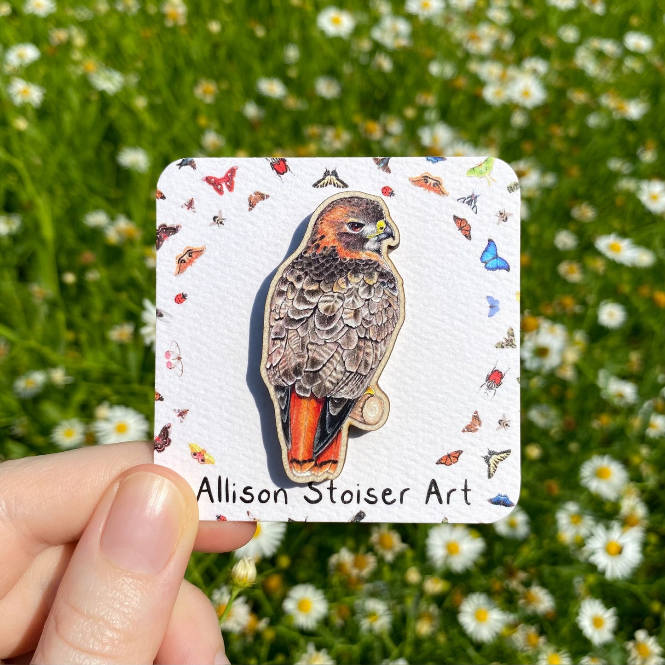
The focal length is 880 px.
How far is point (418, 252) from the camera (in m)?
0.158
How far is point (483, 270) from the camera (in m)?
0.158
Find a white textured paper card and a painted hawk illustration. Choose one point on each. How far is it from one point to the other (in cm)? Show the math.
White textured paper card: at (340, 337), depth ≈ 14.9 cm
Painted hawk illustration: at (331, 331), depth ≈ 14.9 cm
Difference in the image plane ≈ 0.2 cm
Depth difference = 14.9 − 14.9 = 0.0 cm
Distance = √(difference in the image plane² + depth difference²) = √(0.2² + 0.0²) = 0.2 cm
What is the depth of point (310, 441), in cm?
14.9
